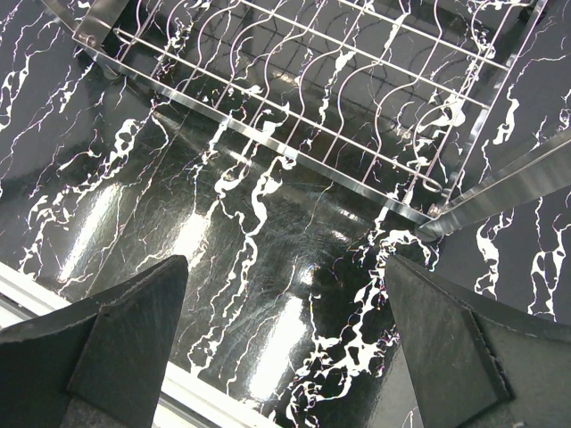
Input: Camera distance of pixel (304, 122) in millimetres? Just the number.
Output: 365
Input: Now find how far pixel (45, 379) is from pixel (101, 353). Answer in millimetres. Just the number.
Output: 19
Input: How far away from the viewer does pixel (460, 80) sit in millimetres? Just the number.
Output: 356
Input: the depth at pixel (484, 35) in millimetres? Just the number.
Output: 361
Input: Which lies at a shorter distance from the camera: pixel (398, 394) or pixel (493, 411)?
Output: pixel (493, 411)
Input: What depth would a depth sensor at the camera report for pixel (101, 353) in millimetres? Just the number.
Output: 82
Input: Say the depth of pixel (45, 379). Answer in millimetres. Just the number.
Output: 64
